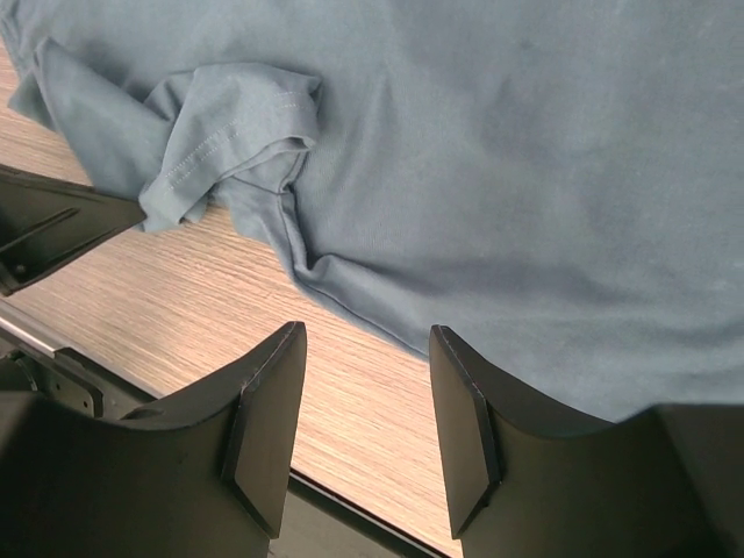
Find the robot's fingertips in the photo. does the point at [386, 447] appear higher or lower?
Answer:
lower
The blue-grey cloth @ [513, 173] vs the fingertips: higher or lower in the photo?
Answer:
higher
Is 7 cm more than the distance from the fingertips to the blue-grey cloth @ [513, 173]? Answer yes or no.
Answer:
no
